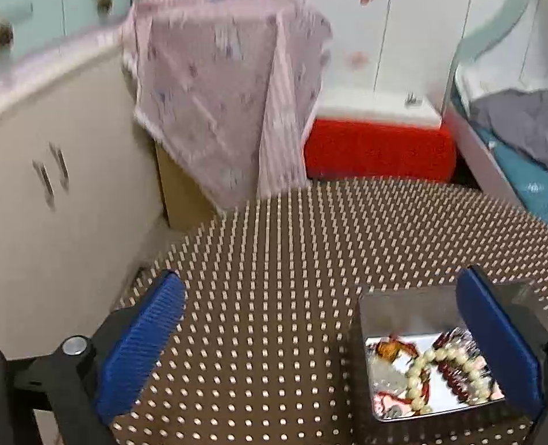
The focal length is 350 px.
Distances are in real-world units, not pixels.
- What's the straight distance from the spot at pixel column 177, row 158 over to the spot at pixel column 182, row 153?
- 0.027 metres
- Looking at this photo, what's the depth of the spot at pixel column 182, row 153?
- 1.123 metres
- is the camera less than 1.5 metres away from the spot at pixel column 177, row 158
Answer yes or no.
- yes
